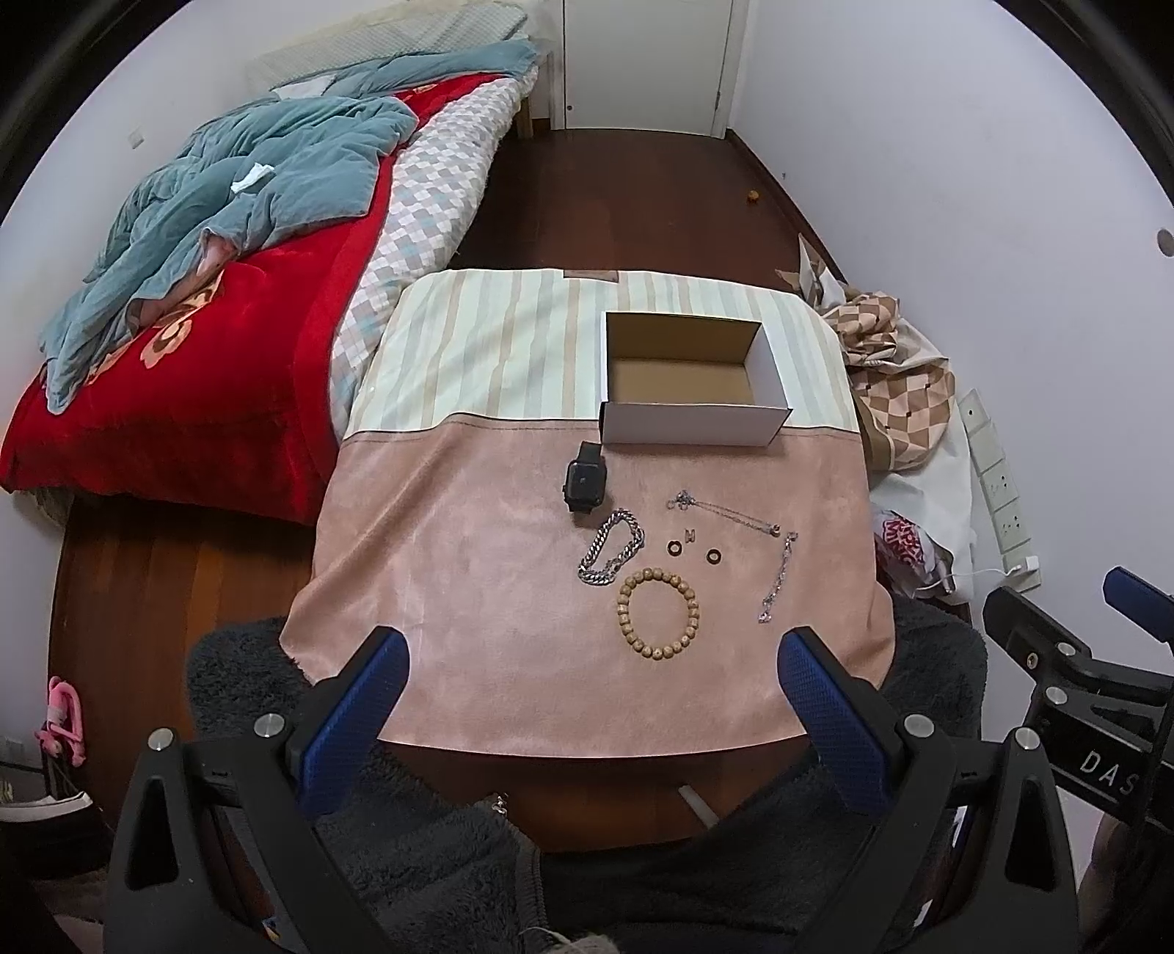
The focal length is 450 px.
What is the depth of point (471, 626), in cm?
37.3
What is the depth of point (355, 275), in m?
0.51
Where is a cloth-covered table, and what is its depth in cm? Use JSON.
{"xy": [470, 602], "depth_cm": 38.1}
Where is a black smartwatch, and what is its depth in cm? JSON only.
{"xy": [585, 485], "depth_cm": 38.3}
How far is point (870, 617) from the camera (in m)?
0.38
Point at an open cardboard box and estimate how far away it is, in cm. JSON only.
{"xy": [690, 423], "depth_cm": 41.3}
